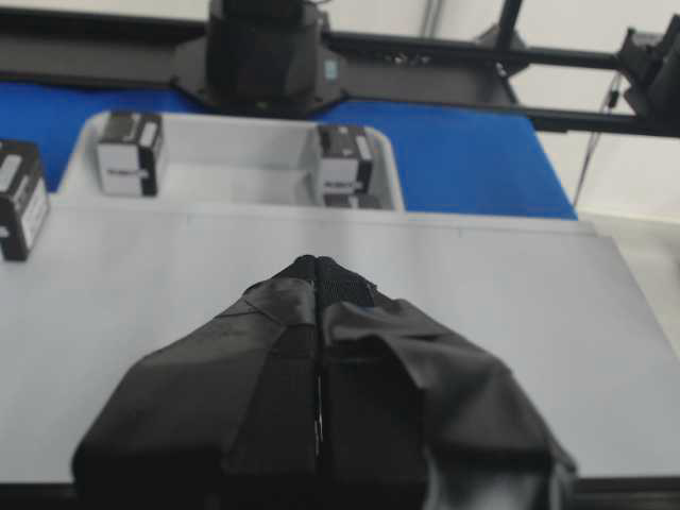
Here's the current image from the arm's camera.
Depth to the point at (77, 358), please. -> The distance between the camera and the point at (77, 358) comes out to 38.6 centimetres.
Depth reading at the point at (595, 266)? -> Relative to the camera, the point at (595, 266) sits at a depth of 49.7 centimetres.
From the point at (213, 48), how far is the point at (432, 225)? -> The 3D distance between the point at (213, 48) and the point at (432, 225) comes to 34.1 centimetres.
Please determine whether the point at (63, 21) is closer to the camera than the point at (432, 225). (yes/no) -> No
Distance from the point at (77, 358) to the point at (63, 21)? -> The distance of the point at (63, 21) from the point at (77, 358) is about 58.1 centimetres.
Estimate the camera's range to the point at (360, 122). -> From the lens, the point at (360, 122) is about 72.8 centimetres away.
